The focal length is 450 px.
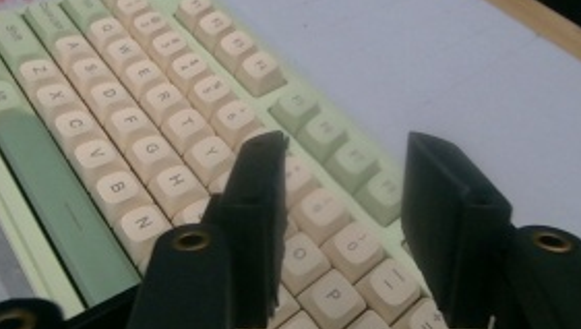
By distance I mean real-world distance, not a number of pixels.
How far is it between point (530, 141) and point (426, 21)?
125 mm

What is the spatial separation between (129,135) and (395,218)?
114 mm

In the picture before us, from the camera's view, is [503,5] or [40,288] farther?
[503,5]

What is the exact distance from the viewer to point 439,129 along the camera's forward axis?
26.3 cm

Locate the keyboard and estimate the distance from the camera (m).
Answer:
[129,116], 0.192 m

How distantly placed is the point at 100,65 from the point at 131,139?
0.157ft

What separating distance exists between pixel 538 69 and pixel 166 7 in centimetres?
26.1

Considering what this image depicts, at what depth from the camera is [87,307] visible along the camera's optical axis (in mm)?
153

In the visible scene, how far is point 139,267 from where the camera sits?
15.8cm

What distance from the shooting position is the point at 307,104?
20.1 centimetres

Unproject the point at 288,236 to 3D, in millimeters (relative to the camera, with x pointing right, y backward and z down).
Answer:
(-1, -167, 27)

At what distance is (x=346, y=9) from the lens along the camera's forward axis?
330 millimetres

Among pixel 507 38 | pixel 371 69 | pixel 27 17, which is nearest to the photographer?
pixel 27 17

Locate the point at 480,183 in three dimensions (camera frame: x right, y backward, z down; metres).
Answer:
(0.034, -0.079, 0.003)

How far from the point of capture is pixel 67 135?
0.181 meters

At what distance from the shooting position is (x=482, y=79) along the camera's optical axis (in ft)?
0.989

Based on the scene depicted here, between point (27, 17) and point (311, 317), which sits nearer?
point (311, 317)

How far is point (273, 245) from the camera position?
76 mm
